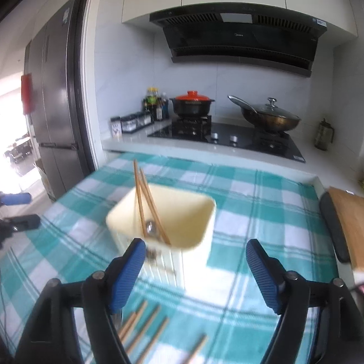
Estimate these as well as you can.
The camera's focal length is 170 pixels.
Question: Verify: the spot at pixel <255, 108> has smaller depth from the camera than the spot at pixel <310, 168>. Yes or no?
Answer: No

Question: Let me know the depth of the spot at pixel <68, 198>.
Answer: 51.5 cm

Question: Looking at this photo, what's the depth of the spot at pixel <229, 306>?
Answer: 23.2 cm

Question: Depth-wise, which is further back, the spot at pixel <239, 290> or the spot at pixel <256, 128>?
Answer: The spot at pixel <256, 128>

Question: How far off is the spot at pixel <229, 205> from the spot at pixel <255, 108>?
Answer: 48.0 cm

Question: The spot at pixel <229, 205> is how far from the camera?
Answer: 46.3 cm

